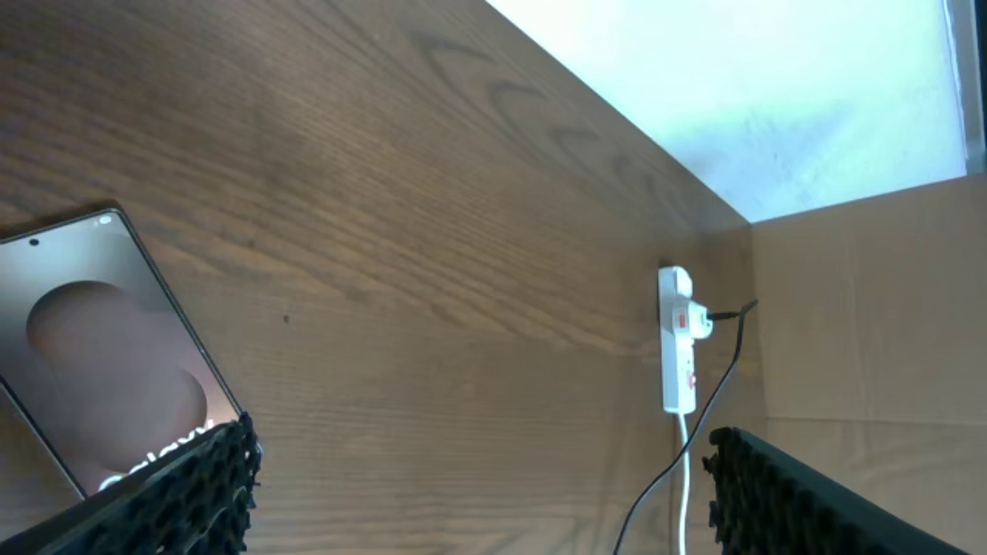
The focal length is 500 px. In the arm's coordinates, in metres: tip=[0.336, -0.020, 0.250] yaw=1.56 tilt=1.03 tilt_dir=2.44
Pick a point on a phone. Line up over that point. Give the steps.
Phone: pixel (114, 386)
Where the gripper would land: (149, 424)
Error right in the image ≈ -0.018 m
Error up in the image ≈ 0.019 m
Image right, in the arm's axes = (cos(yaw), sin(yaw)) = (cos(1.56), sin(1.56)) = (0.011, 1.000)
Image up, in the arm's axes = (-sin(yaw), cos(yaw)) = (-1.000, 0.011)
Move = error right × image right + error up × image up = -0.018 × (0.011, 1.000) + 0.019 × (-1.000, 0.011) = (-0.019, -0.018) m
New position = tip + move = (0.336, -0.020) + (-0.019, -0.018) = (0.317, -0.038) m
Length of the move = √((-0.019)² + (-0.018)²) = 0.026 m
Lined up before moving (within 0.02 m)? 0.026 ≥ 0.02, so no
